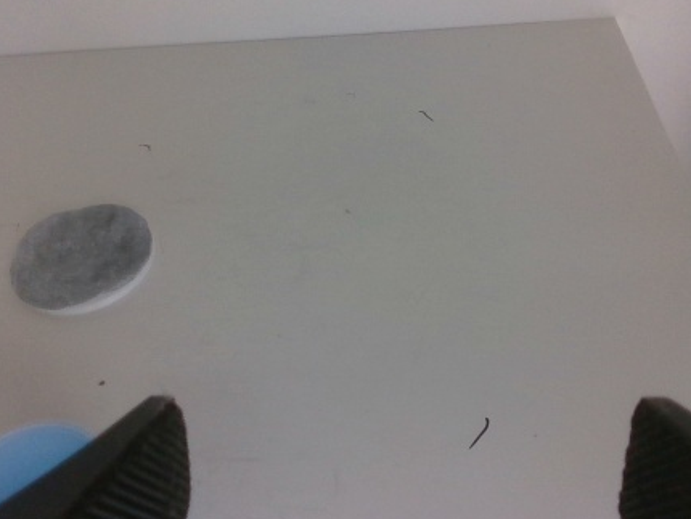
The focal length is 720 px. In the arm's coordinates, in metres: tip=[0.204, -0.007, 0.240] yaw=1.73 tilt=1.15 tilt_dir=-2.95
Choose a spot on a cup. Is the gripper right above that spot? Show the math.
Cup: at (10, 474)
Going straight down, the gripper lands: below the image
Offset right in the image ≈ -0.165 m
Offset up in the image ≈ 0.086 m
Image right, in the arm's axes = (cos(yaw), sin(yaw)) = (cos(1.73), sin(1.73)) = (-0.159, 0.987)
Image up, in the arm's axes = (-sin(yaw), cos(yaw)) = (-0.987, -0.159)
Move = offset right · image right + offset up · image up = -0.165 · (-0.159, 0.987) + 0.086 · (-0.987, -0.159) = (-0.059, -0.177) m
Goal = tip + move = (0.204, -0.007) + (-0.059, -0.177) = (0.145, -0.184) m
Distance to move = √((-0.059)² + (-0.177)²) = 0.187 m
Lined up (within 0.02 m)? 0.187 ≥ 0.02, so no
